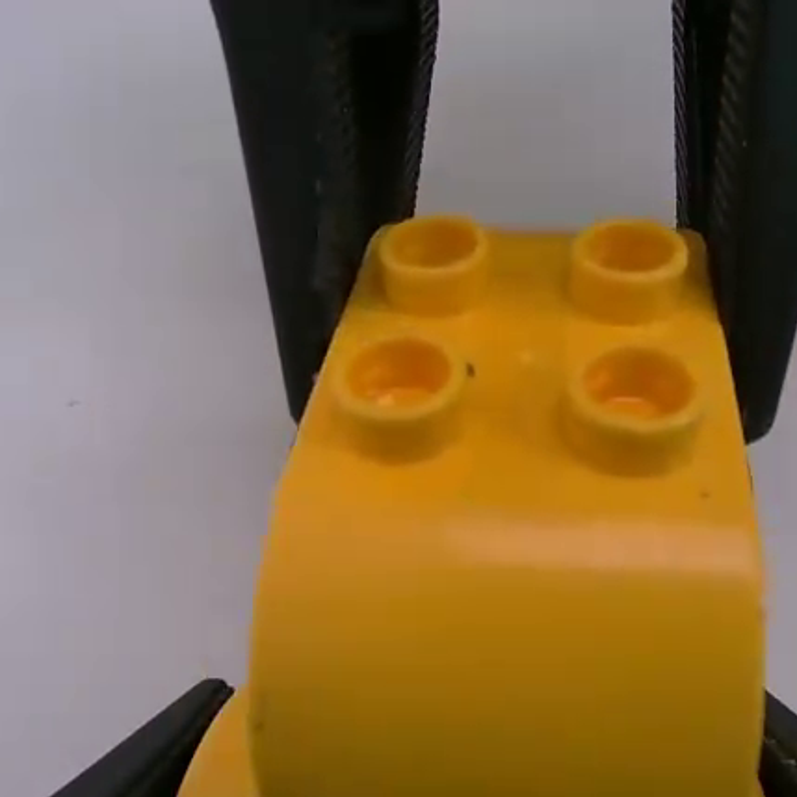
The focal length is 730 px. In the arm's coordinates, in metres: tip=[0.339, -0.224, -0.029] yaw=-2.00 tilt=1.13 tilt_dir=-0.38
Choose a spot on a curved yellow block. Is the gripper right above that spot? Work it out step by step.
Curved yellow block: at (508, 667)
Where the gripper would land: (465, 715)
Error right in the picture ≈ 0.008 m
Error up in the picture ≈ -0.014 m, ignoring height (the point only appears above the landing spot because of the viewpoint)
Picture right, in the arm's axes = (cos(yaw), sin(yaw)) = (cos(-2.00), sin(-2.00)) = (-0.416, -0.909)
Picture up, in the arm's axes = (-sin(yaw), cos(yaw)) = (0.909, -0.416)
Move = error right × picture right + error up × picture up = 0.008 × (-0.416, -0.909) + (-0.014) × (0.909, -0.416) = (-0.016, -0.001) m
New position = tip + move = (0.339, -0.224) + (-0.016, -0.001) = (0.323, -0.225) m
Distance to move = √((-0.016)² + (-0.001)²) = 0.016 m
Lined up (within 0.02 m)? 0.016 < 0.02, so yes
